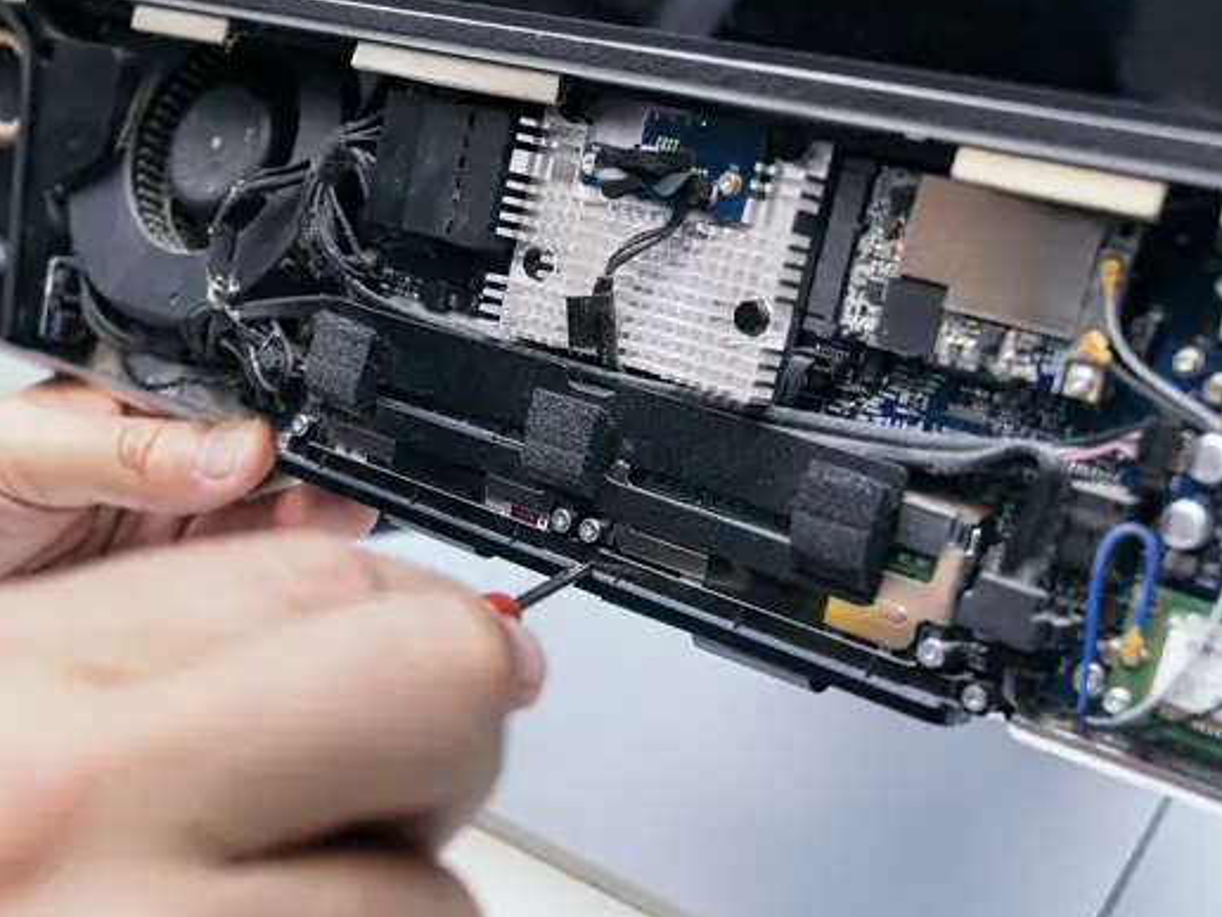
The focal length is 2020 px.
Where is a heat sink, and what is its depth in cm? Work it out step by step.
Location: (669, 287)
Endpoints: (503, 231), (796, 302)
Size in the image = sqrt((796 - 503)^2 + (302 - 231)^2) = 301 px
Real size: about 5.7 cm
Distance from the camera = focal length * real size / size in the image = 2020 * 5.7 / 301 = 38.3 cm
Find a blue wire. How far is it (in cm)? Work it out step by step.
Location: (1102, 584)
Endpoints: (1081, 714), (1142, 524)
Size in the image = sqrt((1142 - 1081)^2 + (714 - 524)^2) = 200 px
Real size: about 3.3 cm
Distance from the camera = focal length * real size / size in the image = 2020 * 3.3 / 200 = 33.3 cm
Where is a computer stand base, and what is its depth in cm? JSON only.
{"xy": [815, 828], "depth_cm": 46.2}
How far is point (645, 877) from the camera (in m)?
0.440
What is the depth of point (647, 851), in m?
0.451
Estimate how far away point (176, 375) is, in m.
0.480
